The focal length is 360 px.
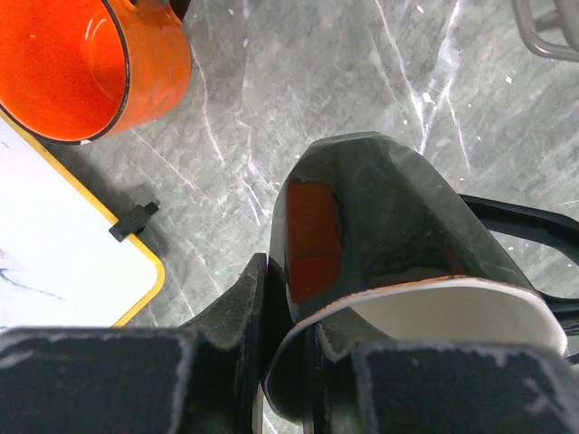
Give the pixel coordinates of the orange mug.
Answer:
[81, 63]

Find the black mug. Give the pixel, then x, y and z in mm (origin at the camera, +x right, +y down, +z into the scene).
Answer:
(380, 217), at (25, -1, 96)

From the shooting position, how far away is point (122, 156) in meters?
0.287

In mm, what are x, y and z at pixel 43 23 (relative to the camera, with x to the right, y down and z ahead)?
(-142, -113, 203)

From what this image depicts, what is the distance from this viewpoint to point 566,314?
0.343ft

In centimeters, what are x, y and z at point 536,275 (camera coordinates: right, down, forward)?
(19.0, 4.3, 26.8)

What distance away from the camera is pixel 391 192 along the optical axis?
0.104 m

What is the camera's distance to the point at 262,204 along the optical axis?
28.3cm

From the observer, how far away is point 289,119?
0.829 feet

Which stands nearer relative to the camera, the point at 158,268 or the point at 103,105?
the point at 103,105

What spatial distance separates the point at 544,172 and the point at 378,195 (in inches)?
7.94

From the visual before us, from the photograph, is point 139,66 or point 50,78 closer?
point 139,66

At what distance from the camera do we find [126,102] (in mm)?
178

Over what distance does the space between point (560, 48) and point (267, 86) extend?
0.592 ft

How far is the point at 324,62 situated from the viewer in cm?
23.4

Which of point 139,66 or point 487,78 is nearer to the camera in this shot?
point 139,66

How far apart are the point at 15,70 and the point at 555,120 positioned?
0.326m

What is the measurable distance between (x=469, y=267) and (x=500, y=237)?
0.212 m

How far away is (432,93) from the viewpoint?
9.06 inches
